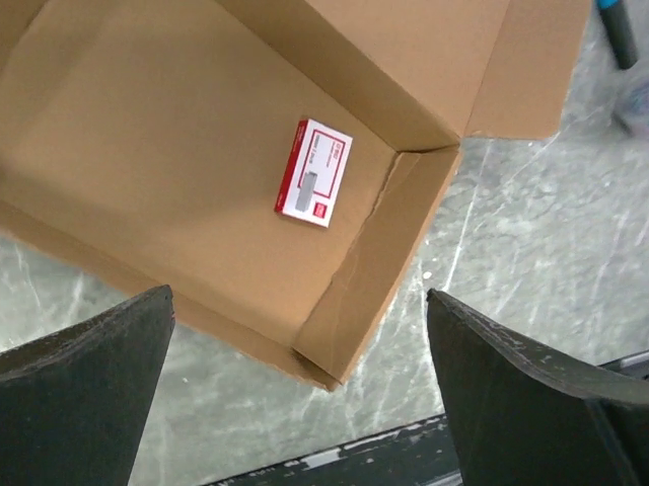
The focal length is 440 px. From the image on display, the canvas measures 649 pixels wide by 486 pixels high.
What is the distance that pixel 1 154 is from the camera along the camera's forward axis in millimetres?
237

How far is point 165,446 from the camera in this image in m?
0.294

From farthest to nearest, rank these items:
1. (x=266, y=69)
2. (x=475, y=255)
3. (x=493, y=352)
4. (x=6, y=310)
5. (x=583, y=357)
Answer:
(x=583, y=357), (x=475, y=255), (x=266, y=69), (x=6, y=310), (x=493, y=352)

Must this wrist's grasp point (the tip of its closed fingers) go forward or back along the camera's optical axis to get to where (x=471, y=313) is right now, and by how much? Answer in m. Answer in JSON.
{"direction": "back", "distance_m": 0.033}

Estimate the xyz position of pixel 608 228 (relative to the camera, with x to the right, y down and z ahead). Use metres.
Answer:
(0.323, -0.017, 0.499)

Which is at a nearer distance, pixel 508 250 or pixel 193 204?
pixel 193 204

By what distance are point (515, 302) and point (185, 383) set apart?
322 millimetres

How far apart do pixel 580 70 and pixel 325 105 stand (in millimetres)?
303

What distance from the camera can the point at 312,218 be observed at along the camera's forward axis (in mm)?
310

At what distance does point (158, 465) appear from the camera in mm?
293

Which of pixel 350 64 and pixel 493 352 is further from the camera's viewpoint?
pixel 350 64

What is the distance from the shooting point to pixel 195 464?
1.001 ft

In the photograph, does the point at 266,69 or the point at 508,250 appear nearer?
the point at 266,69

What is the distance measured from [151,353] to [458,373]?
0.290 ft

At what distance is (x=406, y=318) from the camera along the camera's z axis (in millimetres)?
378

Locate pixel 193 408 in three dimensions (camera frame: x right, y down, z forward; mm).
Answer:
(-91, 115, 301)

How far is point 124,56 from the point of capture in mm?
261

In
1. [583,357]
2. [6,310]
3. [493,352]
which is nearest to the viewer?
[493,352]

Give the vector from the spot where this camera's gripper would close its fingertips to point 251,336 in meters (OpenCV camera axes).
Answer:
(-0.040, 0.045, 0.144)

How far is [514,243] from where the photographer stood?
430 mm

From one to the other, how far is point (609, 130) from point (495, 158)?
0.179 metres

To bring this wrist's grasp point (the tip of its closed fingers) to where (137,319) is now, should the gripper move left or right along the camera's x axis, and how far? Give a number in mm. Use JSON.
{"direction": "left", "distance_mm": 43}

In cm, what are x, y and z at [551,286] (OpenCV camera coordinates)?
(23.8, 4.5, 46.2)

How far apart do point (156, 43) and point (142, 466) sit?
276 millimetres

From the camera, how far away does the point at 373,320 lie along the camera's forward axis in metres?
0.286

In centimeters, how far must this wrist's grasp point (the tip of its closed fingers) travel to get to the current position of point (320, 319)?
17.6

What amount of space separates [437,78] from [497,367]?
0.254m
